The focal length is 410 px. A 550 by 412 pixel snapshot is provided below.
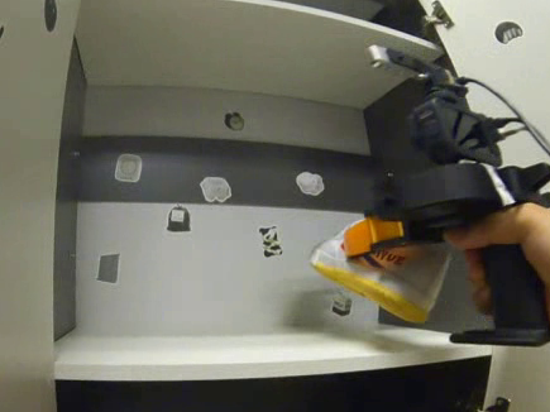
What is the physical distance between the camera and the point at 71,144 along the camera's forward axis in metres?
0.468

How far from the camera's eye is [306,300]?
66.0 cm

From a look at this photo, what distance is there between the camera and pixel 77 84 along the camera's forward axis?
0.488 m

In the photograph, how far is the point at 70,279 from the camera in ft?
1.586

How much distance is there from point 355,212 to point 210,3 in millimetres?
459

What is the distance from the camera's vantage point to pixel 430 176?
0.274 m

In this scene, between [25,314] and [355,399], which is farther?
[355,399]

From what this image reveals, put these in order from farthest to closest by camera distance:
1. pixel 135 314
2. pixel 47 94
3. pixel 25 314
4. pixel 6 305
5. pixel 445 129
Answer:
pixel 135 314, pixel 445 129, pixel 47 94, pixel 25 314, pixel 6 305

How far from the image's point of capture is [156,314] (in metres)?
0.568

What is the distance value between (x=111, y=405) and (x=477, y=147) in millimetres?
585

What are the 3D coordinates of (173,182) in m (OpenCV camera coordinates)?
(-0.156, -0.044, 0.621)

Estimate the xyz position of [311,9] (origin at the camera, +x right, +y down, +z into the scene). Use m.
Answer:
(0.068, -0.299, 0.482)

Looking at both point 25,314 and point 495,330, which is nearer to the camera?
point 25,314

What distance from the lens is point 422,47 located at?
21.16 inches

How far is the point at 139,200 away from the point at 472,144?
1.548 ft

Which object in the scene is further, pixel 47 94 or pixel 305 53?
pixel 305 53

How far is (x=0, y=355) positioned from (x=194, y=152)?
0.523 metres

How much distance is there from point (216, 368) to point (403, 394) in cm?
40.1

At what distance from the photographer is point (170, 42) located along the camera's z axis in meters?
0.523

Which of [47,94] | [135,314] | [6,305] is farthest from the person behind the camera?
[135,314]

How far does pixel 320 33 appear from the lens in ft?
1.713

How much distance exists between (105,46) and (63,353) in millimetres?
465

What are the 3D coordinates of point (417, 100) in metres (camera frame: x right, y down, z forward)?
(0.241, -0.203, 0.618)
